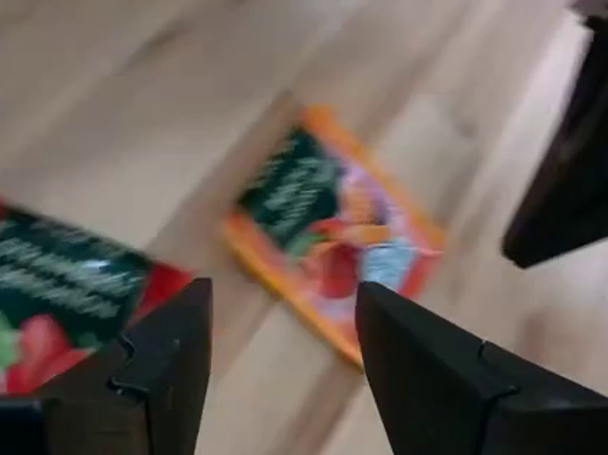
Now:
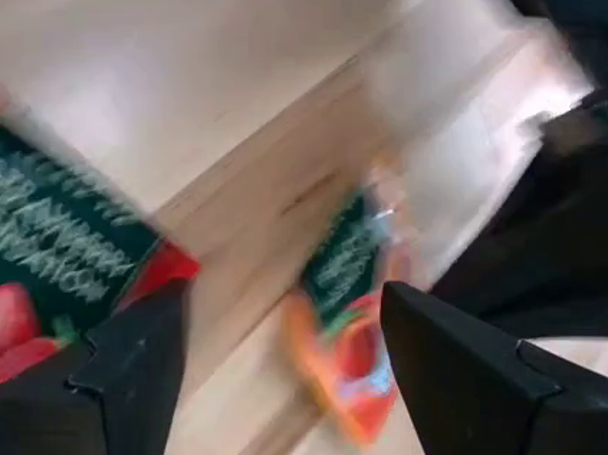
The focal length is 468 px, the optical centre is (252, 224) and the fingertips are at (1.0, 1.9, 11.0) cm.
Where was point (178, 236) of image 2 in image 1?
[172, 257]
